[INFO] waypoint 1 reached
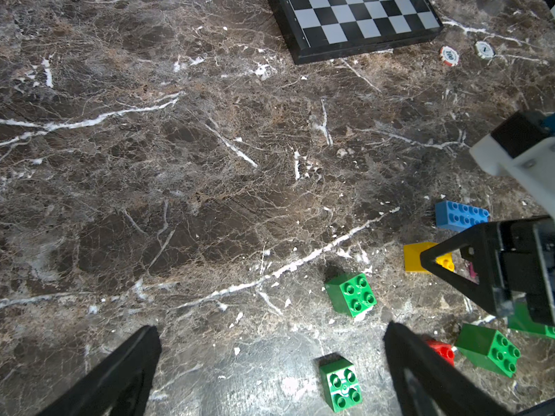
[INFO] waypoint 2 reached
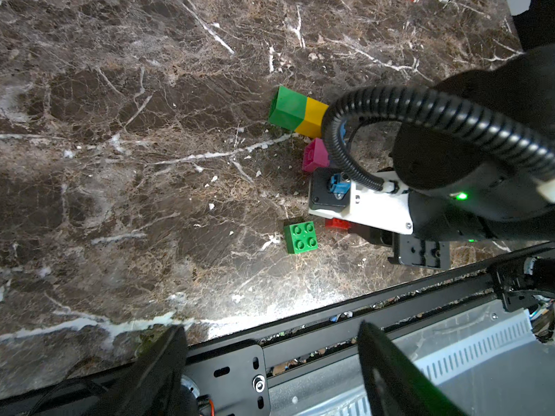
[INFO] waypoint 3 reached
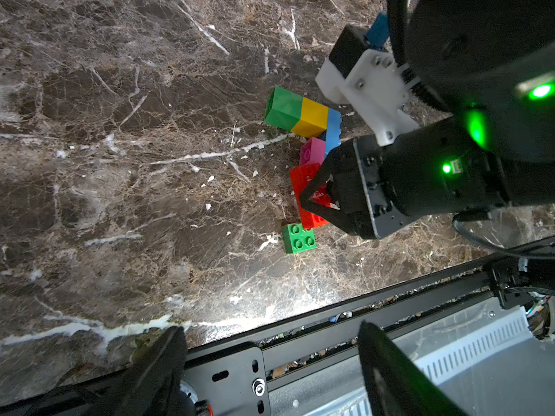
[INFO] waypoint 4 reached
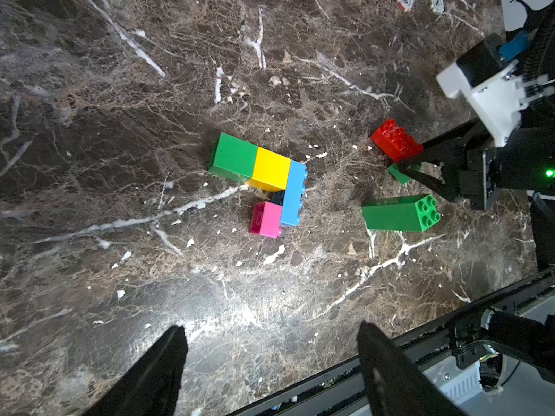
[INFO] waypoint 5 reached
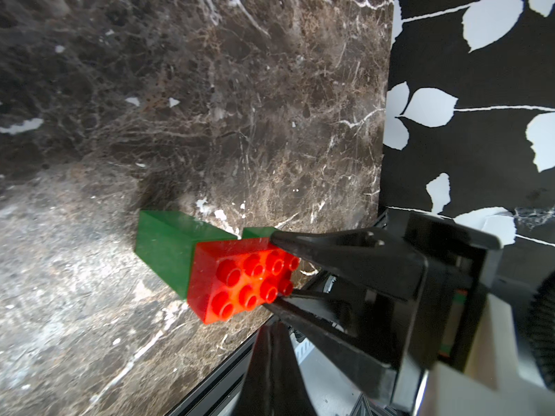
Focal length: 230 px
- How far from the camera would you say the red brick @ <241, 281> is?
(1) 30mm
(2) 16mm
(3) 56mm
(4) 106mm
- (4) 106mm
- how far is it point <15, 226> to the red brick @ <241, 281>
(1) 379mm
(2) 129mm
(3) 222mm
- (2) 129mm
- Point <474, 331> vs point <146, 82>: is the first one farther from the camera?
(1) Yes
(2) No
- (2) No
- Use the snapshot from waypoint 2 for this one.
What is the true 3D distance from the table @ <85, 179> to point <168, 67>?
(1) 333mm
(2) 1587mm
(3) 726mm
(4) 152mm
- (4) 152mm
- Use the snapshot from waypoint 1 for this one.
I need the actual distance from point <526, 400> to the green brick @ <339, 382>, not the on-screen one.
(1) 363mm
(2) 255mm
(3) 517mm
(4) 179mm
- (2) 255mm
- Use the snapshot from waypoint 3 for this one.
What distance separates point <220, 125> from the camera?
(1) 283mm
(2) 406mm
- (1) 283mm
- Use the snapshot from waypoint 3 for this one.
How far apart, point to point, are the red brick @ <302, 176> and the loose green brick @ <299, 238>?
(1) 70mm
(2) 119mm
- (1) 70mm
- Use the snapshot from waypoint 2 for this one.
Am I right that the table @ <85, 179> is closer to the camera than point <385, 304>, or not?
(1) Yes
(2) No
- (1) Yes
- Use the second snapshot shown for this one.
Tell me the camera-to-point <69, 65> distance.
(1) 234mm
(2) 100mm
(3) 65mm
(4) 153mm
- (1) 234mm
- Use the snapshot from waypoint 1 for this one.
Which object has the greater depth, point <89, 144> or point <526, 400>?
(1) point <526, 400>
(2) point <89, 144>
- (1) point <526, 400>
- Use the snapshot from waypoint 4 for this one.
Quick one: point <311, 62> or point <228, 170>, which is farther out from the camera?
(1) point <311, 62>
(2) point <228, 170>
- (1) point <311, 62>
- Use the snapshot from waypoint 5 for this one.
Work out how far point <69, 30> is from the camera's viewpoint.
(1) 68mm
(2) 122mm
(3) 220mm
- (2) 122mm
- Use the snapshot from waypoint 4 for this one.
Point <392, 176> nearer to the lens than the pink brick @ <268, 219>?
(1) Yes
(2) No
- (2) No
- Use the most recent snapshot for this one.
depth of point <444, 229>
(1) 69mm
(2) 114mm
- (2) 114mm
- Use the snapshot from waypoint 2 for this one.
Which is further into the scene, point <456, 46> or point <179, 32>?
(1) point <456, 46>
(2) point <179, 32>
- (1) point <456, 46>
